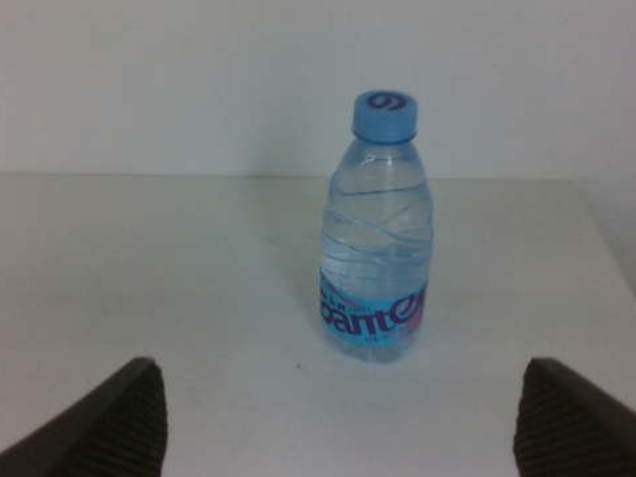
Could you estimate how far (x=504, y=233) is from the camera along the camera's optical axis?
0.490 m

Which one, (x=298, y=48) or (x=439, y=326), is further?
(x=298, y=48)

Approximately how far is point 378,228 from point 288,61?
8.95 inches

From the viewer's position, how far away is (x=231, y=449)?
0.333 m

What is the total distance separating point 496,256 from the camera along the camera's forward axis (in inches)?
18.37

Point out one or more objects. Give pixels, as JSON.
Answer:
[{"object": "water bottle", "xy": [375, 231]}]

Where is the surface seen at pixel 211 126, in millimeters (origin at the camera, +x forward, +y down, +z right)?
(526, -98, -94)

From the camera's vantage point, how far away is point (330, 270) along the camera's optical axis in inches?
13.58

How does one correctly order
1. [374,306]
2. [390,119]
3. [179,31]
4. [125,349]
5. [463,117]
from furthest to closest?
[463,117] > [179,31] > [125,349] > [374,306] > [390,119]

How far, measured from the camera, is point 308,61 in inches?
19.13

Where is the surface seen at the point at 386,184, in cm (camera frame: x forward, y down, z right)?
(30.2, -2.7, 3.4)

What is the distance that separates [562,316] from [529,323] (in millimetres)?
26

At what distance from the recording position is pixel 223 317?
1.359ft

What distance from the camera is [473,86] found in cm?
49.5

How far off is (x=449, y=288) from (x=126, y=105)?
0.311m

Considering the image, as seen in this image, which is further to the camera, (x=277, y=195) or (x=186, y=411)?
(x=277, y=195)

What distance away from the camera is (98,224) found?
499 mm
